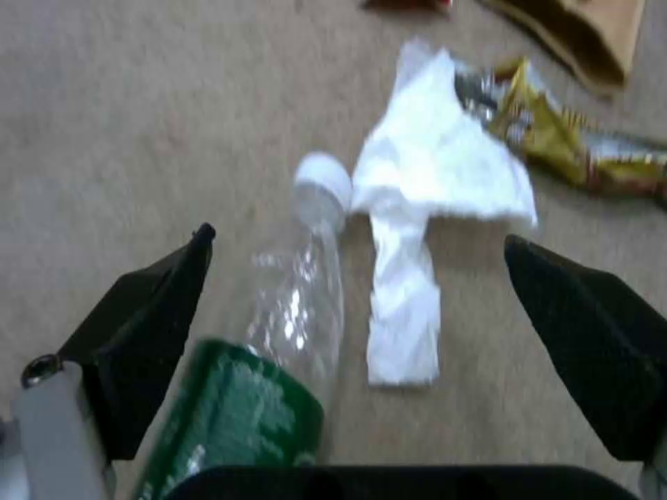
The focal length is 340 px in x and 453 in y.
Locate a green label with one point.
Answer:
[253, 410]

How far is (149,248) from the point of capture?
19.5 centimetres

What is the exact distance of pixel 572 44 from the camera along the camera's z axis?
11.49 inches

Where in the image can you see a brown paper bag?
(597, 35)

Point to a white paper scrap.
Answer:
(435,202)

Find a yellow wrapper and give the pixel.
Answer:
(556, 132)
